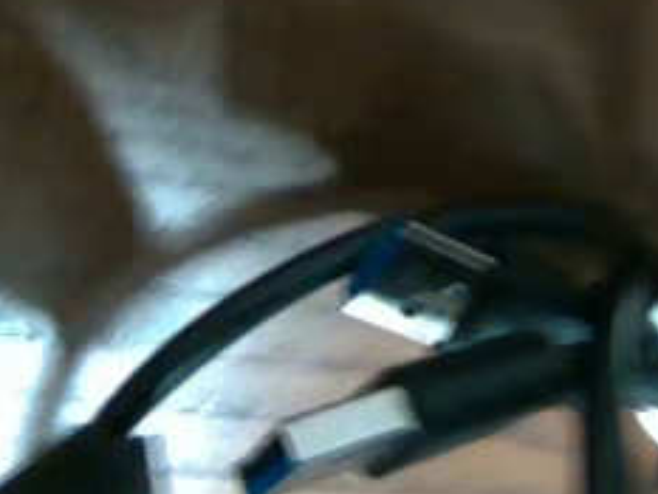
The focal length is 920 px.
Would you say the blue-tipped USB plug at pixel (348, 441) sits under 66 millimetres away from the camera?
no
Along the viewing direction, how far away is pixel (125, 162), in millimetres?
100 millimetres
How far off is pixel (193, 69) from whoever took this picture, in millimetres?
96 millimetres
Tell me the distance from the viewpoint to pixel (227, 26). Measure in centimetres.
9.5 centimetres
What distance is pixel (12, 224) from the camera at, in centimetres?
10.1 centimetres
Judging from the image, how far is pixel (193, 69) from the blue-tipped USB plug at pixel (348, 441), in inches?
1.7 inches
